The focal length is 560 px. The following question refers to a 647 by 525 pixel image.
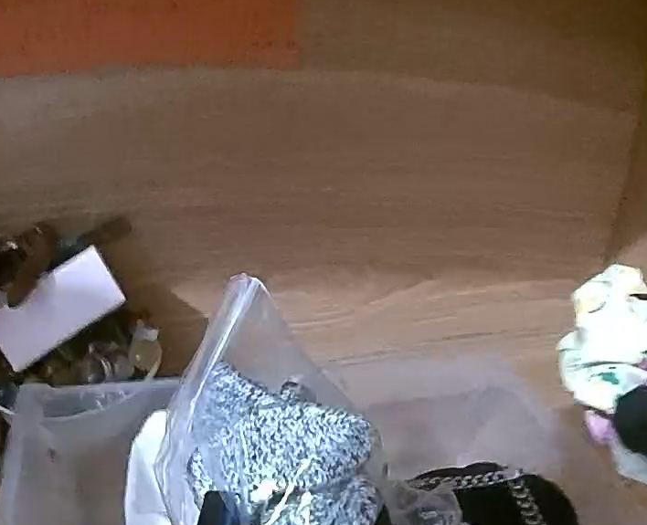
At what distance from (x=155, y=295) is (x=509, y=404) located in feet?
0.75

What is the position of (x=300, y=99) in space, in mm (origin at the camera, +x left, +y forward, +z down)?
(14, 344, -103)

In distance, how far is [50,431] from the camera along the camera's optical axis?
23.5cm

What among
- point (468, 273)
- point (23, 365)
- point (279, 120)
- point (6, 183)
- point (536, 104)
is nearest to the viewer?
point (23, 365)

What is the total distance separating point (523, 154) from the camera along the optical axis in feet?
1.38

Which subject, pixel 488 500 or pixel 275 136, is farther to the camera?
pixel 275 136

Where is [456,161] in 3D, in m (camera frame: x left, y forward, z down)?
(-0.097, 0.401, -0.076)

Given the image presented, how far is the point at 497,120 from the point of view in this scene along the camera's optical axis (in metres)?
0.40

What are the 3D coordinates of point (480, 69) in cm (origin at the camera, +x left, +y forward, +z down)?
(-11.2, 37.8, -14.2)

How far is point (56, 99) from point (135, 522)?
233 millimetres

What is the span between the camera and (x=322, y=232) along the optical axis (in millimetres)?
386

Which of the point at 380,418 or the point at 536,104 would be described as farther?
the point at 536,104

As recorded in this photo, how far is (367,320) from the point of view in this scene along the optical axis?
42.8 centimetres

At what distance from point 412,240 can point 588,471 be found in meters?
0.23

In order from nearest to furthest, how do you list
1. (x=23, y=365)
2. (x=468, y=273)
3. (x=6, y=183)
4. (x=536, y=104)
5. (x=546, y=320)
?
1. (x=23, y=365)
2. (x=6, y=183)
3. (x=536, y=104)
4. (x=468, y=273)
5. (x=546, y=320)

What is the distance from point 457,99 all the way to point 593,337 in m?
0.27

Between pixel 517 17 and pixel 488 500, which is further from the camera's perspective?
pixel 517 17

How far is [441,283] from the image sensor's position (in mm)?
440

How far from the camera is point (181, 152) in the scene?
0.33 metres

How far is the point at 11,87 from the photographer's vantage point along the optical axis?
27.5cm

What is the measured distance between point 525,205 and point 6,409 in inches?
15.62

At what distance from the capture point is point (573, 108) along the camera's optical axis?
1.371 feet
